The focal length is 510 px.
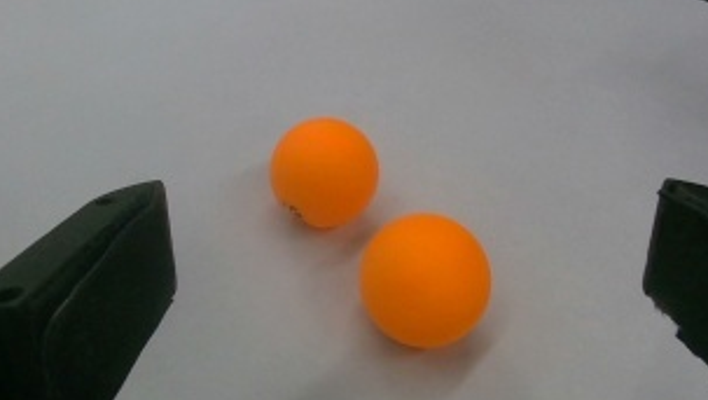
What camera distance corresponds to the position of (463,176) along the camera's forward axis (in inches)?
8.99

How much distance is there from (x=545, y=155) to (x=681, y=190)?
0.581ft

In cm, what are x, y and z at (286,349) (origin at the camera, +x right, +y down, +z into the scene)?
(-2.1, 4.6, 16.0)

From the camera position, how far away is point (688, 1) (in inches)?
17.28

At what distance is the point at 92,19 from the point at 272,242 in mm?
201

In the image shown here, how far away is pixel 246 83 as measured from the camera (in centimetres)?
26.3

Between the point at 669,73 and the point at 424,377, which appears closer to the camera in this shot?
the point at 424,377

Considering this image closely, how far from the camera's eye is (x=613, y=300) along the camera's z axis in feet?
0.62

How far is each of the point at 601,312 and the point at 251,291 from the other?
0.408 feet

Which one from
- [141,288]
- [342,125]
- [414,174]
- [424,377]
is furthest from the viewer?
[414,174]

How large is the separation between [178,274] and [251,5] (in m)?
0.22

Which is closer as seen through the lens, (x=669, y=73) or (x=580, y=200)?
(x=580, y=200)

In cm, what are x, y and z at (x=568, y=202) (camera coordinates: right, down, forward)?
(9.5, 0.1, 22.5)

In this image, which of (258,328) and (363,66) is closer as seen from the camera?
(258,328)

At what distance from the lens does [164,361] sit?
0.15 meters

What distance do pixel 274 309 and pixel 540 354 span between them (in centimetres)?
8.9

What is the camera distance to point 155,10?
0.31m

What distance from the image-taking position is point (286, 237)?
192 millimetres

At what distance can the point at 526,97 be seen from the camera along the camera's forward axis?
11.22 inches

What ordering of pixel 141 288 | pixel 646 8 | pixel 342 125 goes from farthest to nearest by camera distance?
pixel 646 8
pixel 342 125
pixel 141 288

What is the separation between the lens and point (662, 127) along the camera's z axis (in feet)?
0.92

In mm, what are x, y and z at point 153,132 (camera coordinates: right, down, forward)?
(-90, -31, 226)

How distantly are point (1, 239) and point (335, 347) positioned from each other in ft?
0.40
